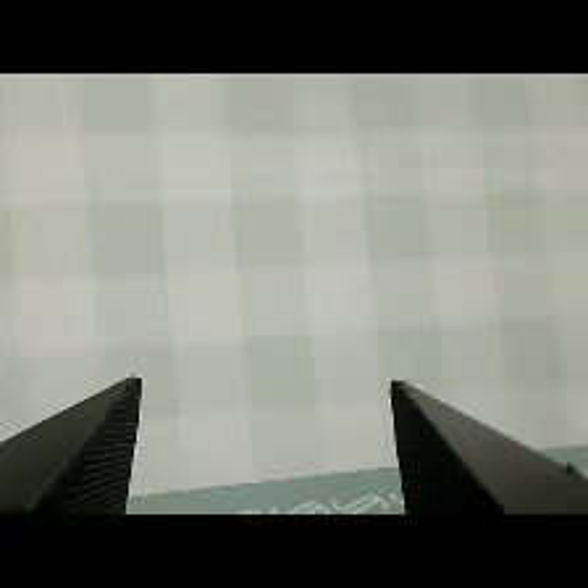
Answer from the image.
1. Camera-to-point <253, 413> range? No need to be exact.
Approx. 35 centimetres.
2. Could you estimate how far point <45, 392> is from the camera? No need to be exact.
Approx. 33 centimetres.
3. Depth of point <101, 216> from the viewer? No need to be exact.
Approx. 34 centimetres.
4. Kindly provide the distance between point <337, 489> and point <187, 111>. No need to be exact.
Approx. 23 centimetres.
5. What's the depth to point <337, 489>? No need to be exact.
Approx. 35 centimetres.
